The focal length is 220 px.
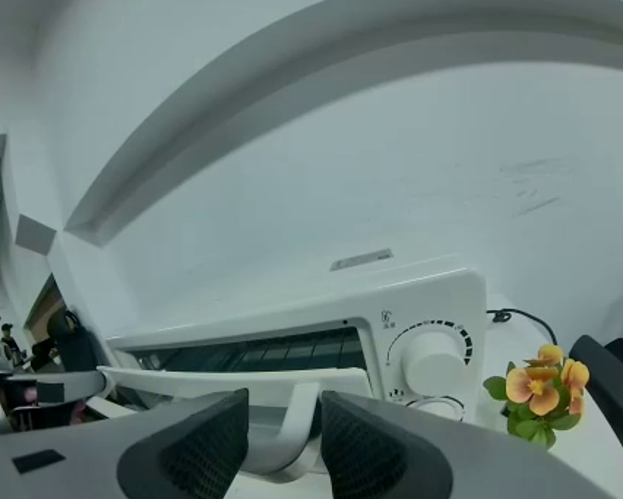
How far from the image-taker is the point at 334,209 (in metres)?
0.571

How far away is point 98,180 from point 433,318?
98.3 cm

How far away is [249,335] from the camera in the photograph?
5.94 inches

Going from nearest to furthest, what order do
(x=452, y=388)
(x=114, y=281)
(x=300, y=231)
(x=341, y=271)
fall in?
(x=452, y=388)
(x=341, y=271)
(x=300, y=231)
(x=114, y=281)

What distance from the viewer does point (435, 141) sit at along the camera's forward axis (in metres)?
0.483

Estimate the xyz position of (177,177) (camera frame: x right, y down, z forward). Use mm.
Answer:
(-438, -254, 657)

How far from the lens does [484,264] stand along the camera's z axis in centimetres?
50.3

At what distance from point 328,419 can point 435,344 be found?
0.234ft

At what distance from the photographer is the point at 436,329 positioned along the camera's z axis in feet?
0.380

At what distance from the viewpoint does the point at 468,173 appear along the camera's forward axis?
1.567 feet

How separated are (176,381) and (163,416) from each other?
8.9 centimetres

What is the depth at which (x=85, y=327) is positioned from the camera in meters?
0.747

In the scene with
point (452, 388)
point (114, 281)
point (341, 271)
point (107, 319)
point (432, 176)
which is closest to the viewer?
point (452, 388)

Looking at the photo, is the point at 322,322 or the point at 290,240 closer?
the point at 322,322

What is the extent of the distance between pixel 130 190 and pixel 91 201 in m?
0.192

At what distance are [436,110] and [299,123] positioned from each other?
0.335 m

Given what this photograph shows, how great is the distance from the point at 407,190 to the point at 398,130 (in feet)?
0.474

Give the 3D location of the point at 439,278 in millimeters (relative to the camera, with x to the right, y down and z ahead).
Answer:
(69, 14, 112)

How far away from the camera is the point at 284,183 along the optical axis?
58.6 cm

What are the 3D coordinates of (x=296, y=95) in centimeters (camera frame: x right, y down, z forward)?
(-3.1, -40.2, 53.2)

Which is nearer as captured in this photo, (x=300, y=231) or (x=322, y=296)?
(x=322, y=296)

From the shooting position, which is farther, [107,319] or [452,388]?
[107,319]

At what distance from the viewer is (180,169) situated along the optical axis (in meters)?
0.649
